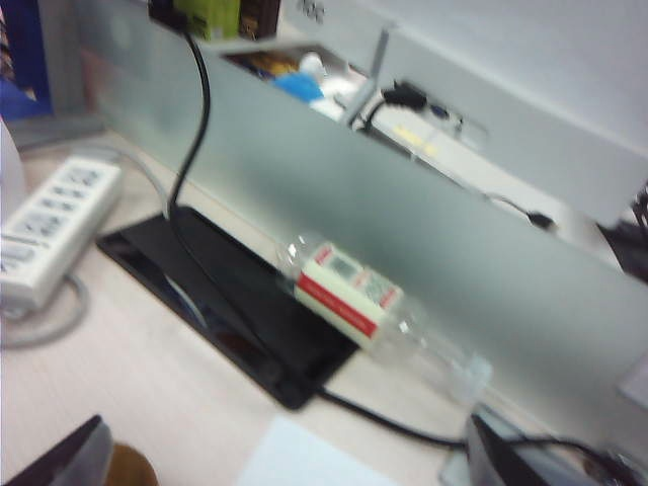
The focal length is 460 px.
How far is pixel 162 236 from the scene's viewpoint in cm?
46.9

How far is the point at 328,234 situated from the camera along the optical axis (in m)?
0.476

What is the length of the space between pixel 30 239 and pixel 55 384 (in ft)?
0.412

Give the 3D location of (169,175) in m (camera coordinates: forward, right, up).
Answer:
(0.575, -0.200, 0.082)

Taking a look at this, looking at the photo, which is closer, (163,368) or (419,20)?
(163,368)

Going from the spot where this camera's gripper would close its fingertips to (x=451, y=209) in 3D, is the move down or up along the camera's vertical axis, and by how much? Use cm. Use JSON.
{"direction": "up", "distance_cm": 6.4}

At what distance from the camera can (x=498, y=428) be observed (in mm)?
390

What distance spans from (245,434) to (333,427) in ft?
0.224

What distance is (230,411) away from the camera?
1.157 ft

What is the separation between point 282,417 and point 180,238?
211mm

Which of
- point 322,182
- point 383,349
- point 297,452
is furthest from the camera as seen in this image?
point 322,182

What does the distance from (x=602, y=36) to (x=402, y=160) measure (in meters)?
0.191

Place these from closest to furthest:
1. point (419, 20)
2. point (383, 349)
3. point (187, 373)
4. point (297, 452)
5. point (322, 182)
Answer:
1. point (297, 452)
2. point (187, 373)
3. point (383, 349)
4. point (322, 182)
5. point (419, 20)

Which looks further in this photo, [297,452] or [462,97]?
[462,97]

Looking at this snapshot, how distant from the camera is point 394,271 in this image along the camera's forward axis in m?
0.441

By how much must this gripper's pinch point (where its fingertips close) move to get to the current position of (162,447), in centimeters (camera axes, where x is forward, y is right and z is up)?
(22.6, -10.7, -10.5)

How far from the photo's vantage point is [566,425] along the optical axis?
0.388 metres

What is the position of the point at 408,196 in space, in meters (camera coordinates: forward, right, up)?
(0.399, 0.068, 0.039)

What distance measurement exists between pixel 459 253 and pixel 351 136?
5.47 inches

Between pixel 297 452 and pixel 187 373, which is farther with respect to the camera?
pixel 187 373

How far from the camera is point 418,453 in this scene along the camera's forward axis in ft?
1.183

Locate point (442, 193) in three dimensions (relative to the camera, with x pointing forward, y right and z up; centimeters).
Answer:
(37.9, 9.3, 3.9)

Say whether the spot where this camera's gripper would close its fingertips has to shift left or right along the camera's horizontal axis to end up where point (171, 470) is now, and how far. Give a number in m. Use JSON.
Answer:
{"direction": "left", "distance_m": 0.097}

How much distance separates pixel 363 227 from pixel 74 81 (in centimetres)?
44.6

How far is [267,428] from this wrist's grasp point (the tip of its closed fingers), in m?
0.276

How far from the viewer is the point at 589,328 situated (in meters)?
0.344

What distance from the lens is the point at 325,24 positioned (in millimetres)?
618
